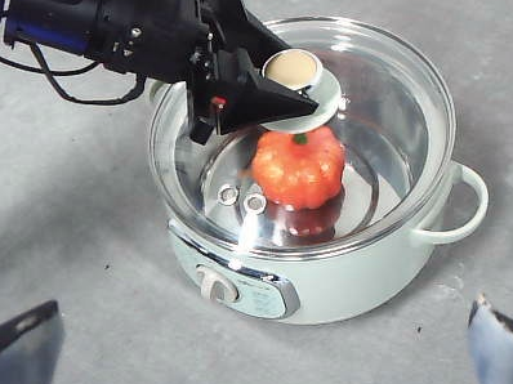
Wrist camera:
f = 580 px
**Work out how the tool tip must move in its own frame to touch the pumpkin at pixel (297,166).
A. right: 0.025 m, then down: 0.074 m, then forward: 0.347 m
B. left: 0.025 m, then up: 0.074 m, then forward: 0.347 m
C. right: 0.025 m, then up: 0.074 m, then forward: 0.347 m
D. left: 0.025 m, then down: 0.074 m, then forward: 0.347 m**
A

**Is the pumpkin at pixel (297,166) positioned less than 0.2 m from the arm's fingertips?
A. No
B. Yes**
A

